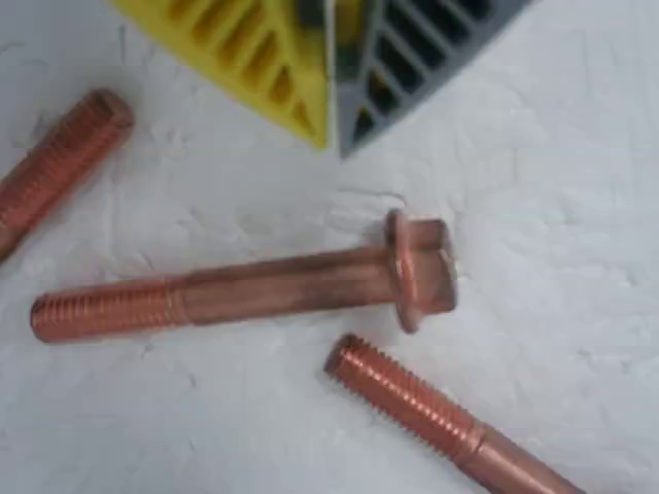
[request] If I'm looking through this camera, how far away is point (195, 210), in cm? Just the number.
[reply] 16.6
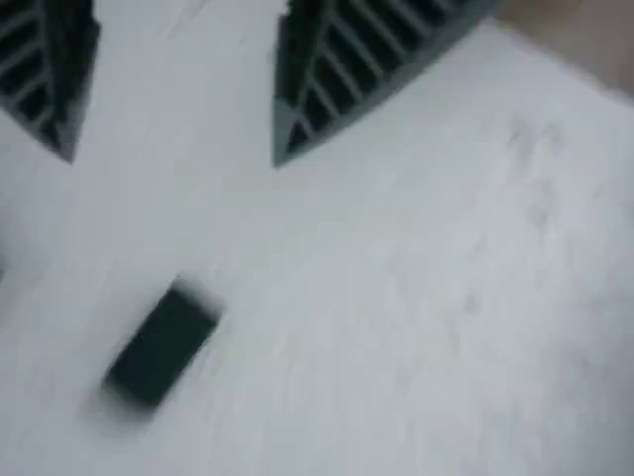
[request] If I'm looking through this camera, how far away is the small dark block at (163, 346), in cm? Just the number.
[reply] 27.2
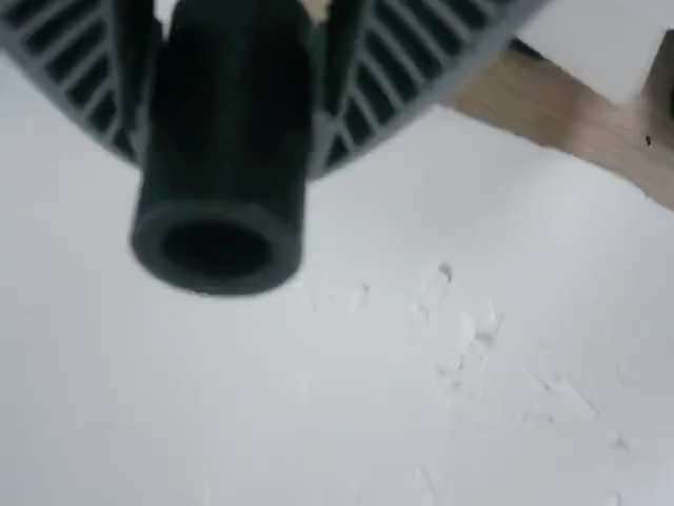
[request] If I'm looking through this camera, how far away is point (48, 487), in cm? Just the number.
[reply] 24.2
